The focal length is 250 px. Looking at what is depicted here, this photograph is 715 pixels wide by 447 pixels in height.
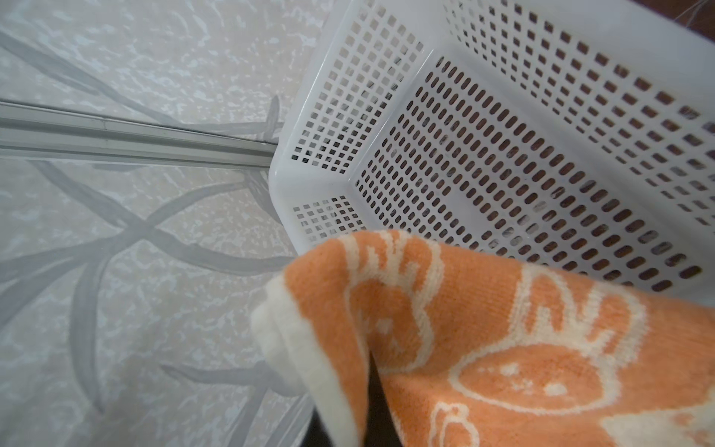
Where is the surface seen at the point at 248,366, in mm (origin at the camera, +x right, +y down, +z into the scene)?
(-136, 171, 318)

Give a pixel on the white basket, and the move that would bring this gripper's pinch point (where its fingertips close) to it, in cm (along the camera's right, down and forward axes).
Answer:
(503, 135), offset (13.3, -12.5, 13.2)

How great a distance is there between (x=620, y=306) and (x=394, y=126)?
25.8 centimetres

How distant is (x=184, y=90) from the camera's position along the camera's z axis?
10.22 inches

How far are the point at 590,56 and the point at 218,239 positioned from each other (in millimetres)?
380

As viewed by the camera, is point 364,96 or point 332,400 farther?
point 364,96

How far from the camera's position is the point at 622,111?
0.467ft

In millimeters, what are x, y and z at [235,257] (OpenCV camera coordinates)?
(-165, 44, 342)

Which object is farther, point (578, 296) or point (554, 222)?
point (554, 222)

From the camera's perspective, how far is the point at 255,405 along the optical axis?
1.021 feet

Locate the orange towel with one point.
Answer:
(503, 349)

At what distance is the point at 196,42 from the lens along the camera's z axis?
0.719ft

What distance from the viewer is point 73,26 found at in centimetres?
18.1

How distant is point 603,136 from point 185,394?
1.400ft

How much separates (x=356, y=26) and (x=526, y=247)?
234 millimetres

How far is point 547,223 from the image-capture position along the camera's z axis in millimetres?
212

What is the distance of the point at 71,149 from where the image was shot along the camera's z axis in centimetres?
24.8

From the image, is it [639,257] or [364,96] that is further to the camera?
[364,96]

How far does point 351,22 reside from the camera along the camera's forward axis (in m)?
0.211
